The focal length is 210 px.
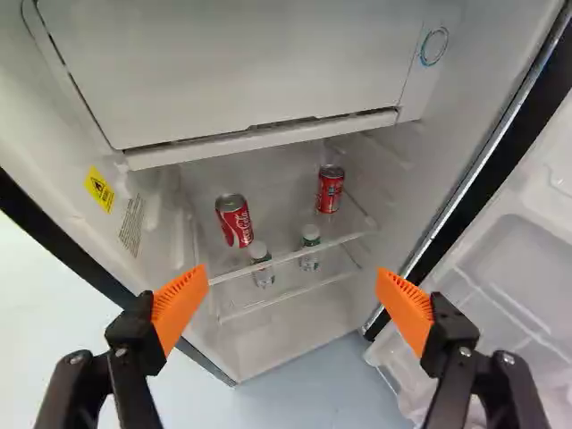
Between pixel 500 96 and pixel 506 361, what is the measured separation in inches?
10.53

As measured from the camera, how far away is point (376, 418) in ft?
1.811

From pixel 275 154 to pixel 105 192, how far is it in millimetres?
425

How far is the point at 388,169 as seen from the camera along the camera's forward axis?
404 millimetres

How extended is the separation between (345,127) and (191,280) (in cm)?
25.2

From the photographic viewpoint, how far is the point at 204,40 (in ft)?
0.548

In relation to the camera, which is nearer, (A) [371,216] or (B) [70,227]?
(B) [70,227]

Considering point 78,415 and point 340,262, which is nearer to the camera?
point 78,415

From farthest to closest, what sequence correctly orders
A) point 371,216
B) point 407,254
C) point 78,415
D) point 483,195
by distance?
point 371,216
point 407,254
point 483,195
point 78,415

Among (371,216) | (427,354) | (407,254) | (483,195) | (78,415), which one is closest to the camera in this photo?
(78,415)

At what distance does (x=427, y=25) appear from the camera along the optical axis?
0.224 m

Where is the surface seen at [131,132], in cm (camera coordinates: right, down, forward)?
(-14.7, -8.2, 19.0)

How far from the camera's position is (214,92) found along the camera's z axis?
19.4cm

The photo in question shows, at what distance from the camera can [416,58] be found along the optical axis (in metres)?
0.246

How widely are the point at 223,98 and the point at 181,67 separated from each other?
39mm

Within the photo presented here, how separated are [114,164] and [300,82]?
204 millimetres

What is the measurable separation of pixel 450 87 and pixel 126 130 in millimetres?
366

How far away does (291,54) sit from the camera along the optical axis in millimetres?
197

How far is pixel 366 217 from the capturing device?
498 mm

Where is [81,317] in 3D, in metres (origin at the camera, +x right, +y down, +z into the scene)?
(-0.738, 0.326, 0.722)

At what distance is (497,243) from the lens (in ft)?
0.779

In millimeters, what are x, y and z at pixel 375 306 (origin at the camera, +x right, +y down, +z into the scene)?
(229, 233, 602)

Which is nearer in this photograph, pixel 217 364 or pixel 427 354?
pixel 427 354
